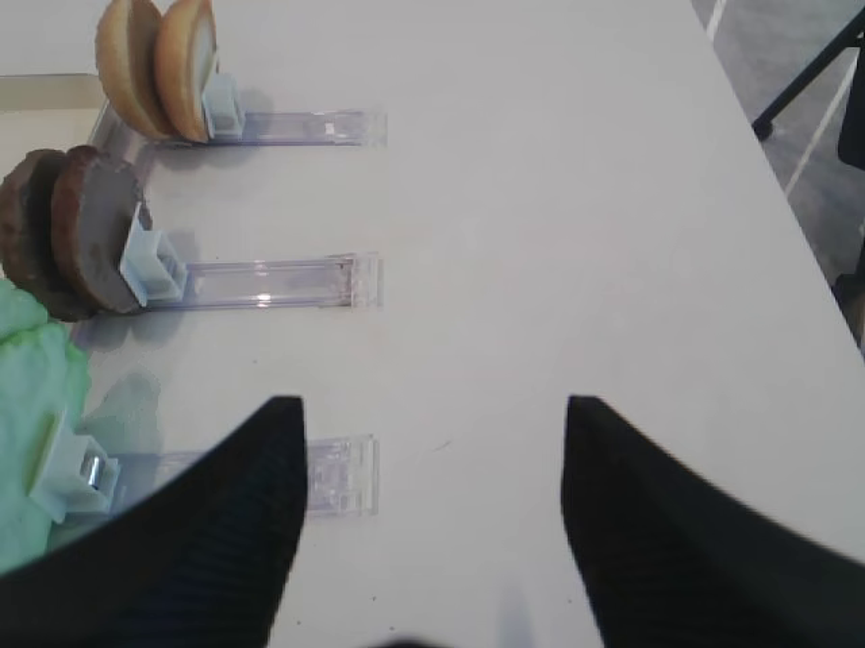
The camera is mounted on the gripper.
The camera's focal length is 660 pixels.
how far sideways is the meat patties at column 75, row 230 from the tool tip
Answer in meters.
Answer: About 0.173 meters to the left.
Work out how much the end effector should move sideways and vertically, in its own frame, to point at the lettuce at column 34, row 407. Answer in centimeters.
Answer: The gripper should go 17.1 centimeters to the left and 7.8 centimeters down.
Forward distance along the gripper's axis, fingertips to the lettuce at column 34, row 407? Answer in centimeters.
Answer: 14.5 centimeters.
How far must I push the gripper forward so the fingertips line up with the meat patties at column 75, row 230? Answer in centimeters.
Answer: Close to 20.9 centimeters.
